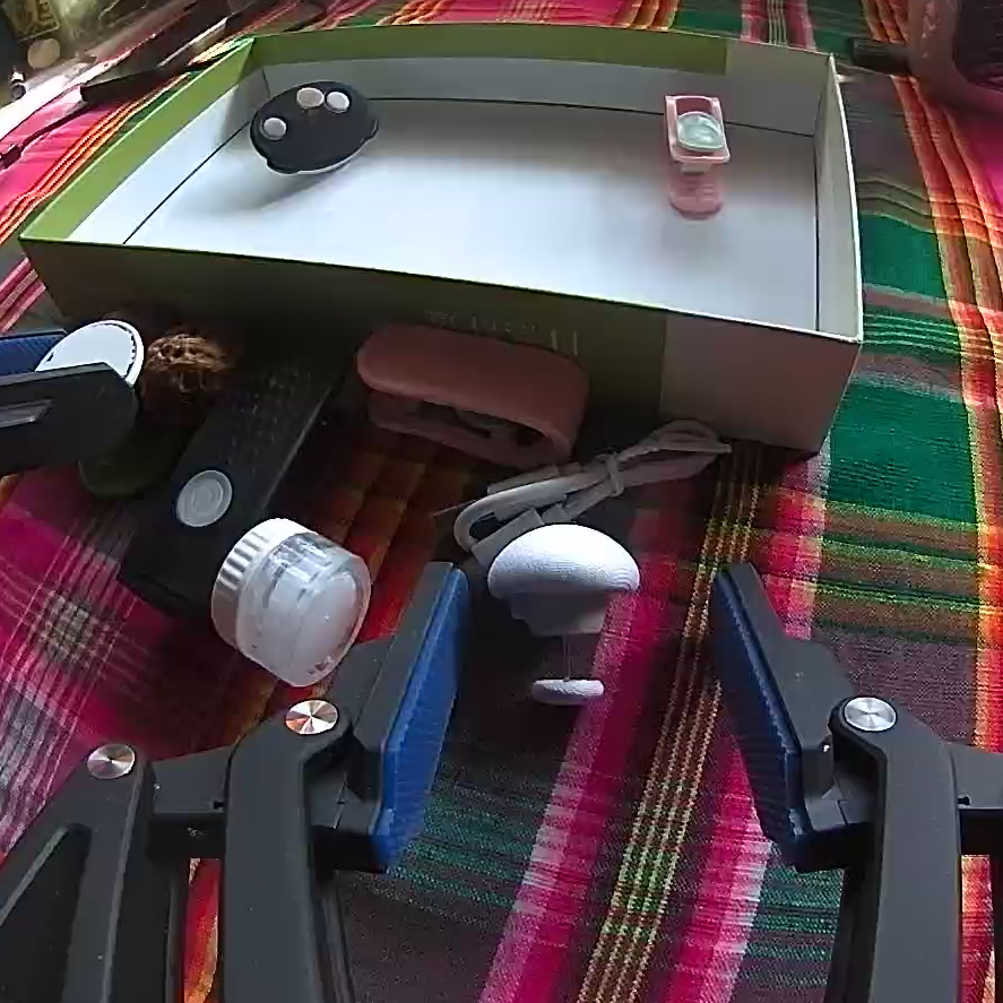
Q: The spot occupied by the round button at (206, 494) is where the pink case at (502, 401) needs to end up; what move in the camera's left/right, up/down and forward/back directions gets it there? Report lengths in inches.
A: left 2.3 / down 0.7 / back 0.5
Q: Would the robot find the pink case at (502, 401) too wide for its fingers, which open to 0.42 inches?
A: Yes
